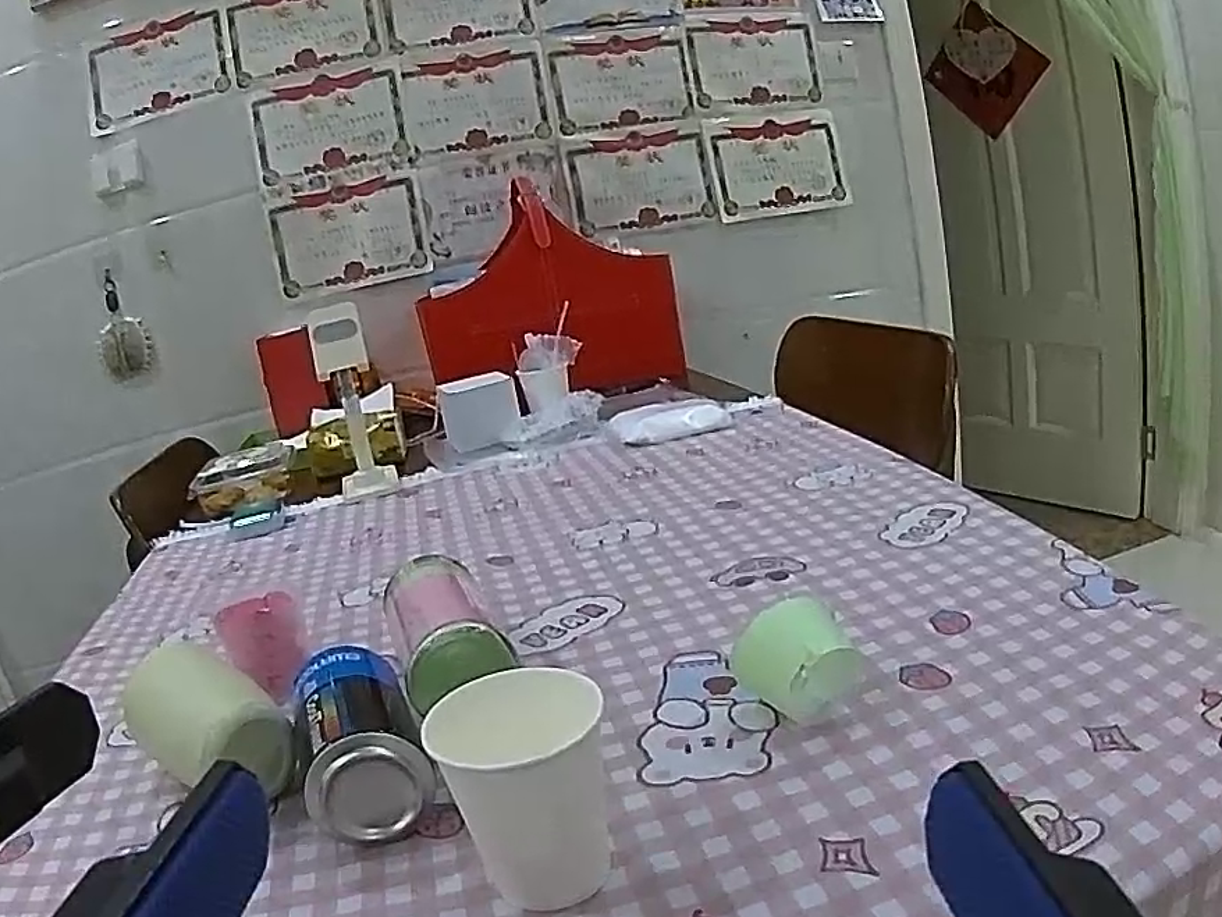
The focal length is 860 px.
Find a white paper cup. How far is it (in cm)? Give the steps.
Pixel: (508, 742)
Opposite edges: (451, 793), (605, 786)
Apparent size = √((605 - 451)² + (793 - 786)²) = 154 px
Real size ≈ 6.0 cm
Distance = focal length · real size / apparent size = 860 · 6.0 / 154 = 33.5 cm
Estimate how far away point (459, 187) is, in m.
1.446
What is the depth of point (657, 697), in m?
0.496
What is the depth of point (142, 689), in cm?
45.2
